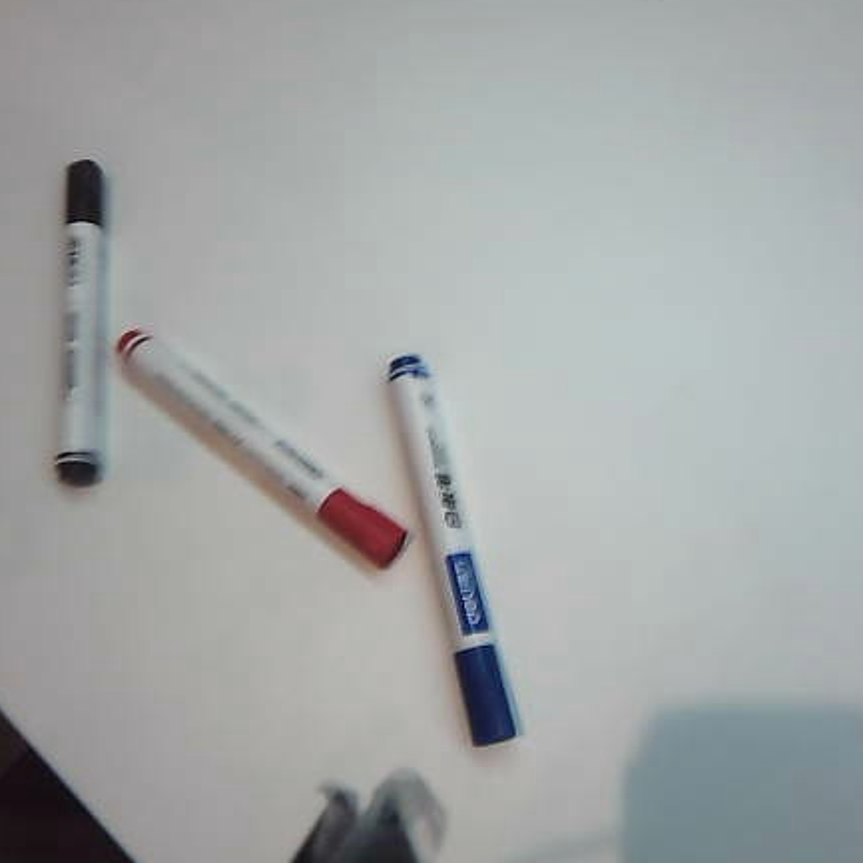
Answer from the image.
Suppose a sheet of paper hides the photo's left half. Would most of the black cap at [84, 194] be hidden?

yes

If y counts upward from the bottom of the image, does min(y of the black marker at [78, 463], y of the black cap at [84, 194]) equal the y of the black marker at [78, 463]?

yes

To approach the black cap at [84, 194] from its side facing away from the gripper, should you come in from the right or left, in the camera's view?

left

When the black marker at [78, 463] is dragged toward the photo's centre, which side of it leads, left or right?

right

